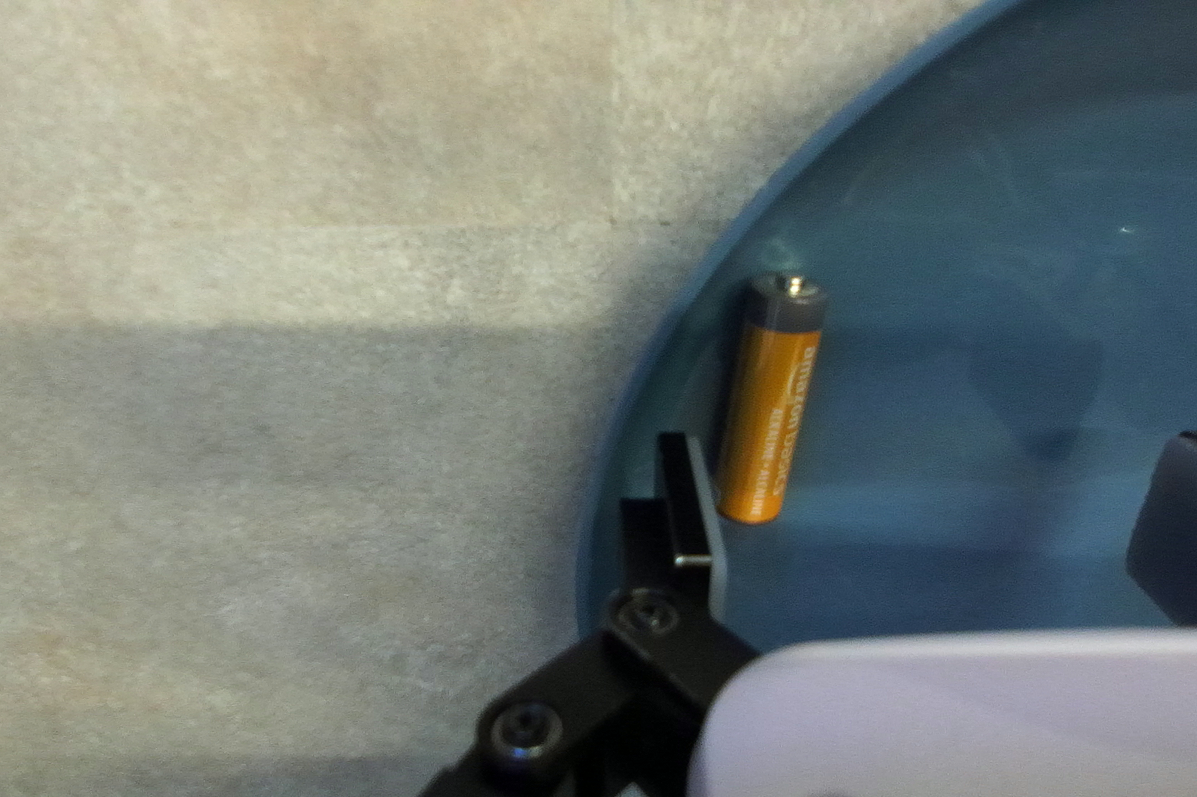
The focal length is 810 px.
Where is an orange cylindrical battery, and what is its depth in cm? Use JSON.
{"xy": [784, 300], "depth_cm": 14.0}
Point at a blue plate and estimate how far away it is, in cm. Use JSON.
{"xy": [1056, 211], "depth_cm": 14.0}
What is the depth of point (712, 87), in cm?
13.3
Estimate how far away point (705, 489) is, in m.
0.126
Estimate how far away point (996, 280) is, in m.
0.147
